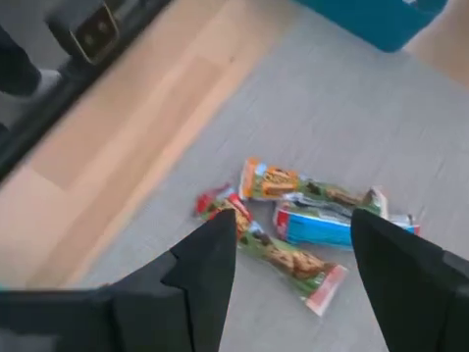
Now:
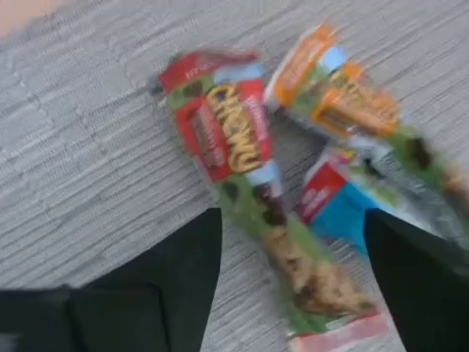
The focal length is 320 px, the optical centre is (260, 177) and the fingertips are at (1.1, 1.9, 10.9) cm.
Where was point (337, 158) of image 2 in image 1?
[283, 207]
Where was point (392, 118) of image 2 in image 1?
[296, 180]
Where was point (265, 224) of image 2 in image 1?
[263, 247]
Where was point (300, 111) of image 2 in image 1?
[257, 195]
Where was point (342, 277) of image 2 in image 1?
[307, 255]
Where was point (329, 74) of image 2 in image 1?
[262, 175]
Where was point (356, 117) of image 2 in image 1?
[280, 187]
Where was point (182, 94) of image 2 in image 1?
[207, 211]
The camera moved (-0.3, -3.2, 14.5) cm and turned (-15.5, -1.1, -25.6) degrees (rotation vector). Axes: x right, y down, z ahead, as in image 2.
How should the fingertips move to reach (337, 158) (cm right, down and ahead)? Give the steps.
In image 1: (283, 207)
Lens distortion: small
With the camera's turn undone = (283, 207) rotated by (15.5, 1.1, 25.6) degrees = (293, 131)
Shift in x = 293 - 337 = -44 px
Pixels from centre = 293 - 260 = 33 px
Depth = (focal length * move right - pixels from centre * move ahead) / shift = (320 * (-0.3) - 33 * 14.5) / (-44) = (-96 - 478.5) / (-44) = -574.5 / (-44) = 13.1 cm
Right of the camera = (x - centre x) * depth / focal length = (337 - 260) * 13.1 / 320 = 3.2 cm
Down from the camera = (y - centre y) * depth / focal length = (158 - 177) * 13.1 / 320 = -0.8 cm
From the fingertips = (right, down, depth) - fingertips = (3.2, -0.8, 13.1) - (1.1, 1.9, 10.9) = (2.1, -2.7, 2.2) cm
Between the fingers? no
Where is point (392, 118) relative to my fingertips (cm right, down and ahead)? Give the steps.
In image 1: (296, 180)
Lens distortion: small
With the camera's turn undone = (296, 180) rotated by (15.5, 1.1, 25.6) degrees = (318, 112)
Shift in x = 318 - 392 = -74 px
Pixels from centre = 318 - 260 = 58 px
Depth = (focal length * move right - pixels from centre * move ahead) / shift = (320 * (-0.3) - 58 * 14.5) / (-74) = (-96 - 841) / (-74) = -937 / (-74) = 12.7 cm
Right of the camera = (x - centre x) * depth / focal length = (392 - 260) * 12.7 / 320 = 5.2 cm
Down from the camera = (y - centre y) * depth / focal length = (118 - 177) * 12.7 / 320 = -2.3 cm
From the fingertips = (right, down, depth) - fingertips = (5.2, -2.3, 12.7) - (1.1, 1.9, 10.9) = (4.1, -4.2, 1.8) cm
Between the fingers? no
